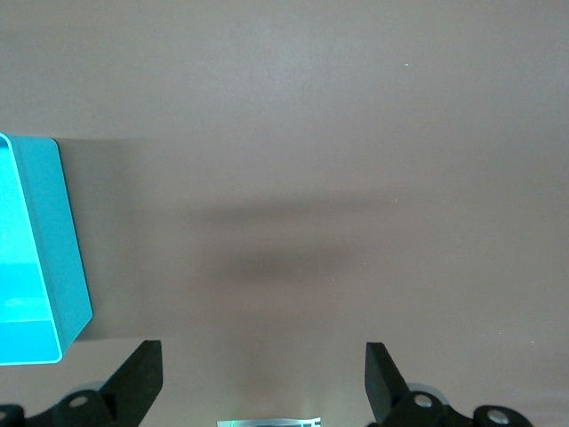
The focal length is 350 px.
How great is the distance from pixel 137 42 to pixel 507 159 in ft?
1.856

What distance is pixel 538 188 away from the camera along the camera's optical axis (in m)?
0.532

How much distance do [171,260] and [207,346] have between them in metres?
0.172

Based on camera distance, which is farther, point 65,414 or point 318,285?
point 318,285

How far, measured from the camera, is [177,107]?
497 millimetres

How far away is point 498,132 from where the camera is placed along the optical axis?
20.02 inches

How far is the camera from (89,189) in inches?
20.83

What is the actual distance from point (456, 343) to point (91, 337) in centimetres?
64.6

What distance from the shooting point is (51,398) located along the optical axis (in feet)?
2.087

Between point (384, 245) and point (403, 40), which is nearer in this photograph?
point (403, 40)

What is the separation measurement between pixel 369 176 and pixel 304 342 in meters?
0.309

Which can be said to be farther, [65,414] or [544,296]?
[544,296]

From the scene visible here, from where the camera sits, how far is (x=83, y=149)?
20.17 inches

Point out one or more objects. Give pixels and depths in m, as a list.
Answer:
- teal bin [53, 241]: 0.484 m

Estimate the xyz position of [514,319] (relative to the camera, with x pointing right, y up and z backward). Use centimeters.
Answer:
(39.6, -17.9, -59.6)

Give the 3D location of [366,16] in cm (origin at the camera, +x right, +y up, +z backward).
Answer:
(10.8, 27.4, -46.6)

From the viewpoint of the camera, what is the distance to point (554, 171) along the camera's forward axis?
1.723 ft

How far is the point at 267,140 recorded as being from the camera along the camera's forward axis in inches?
20.12
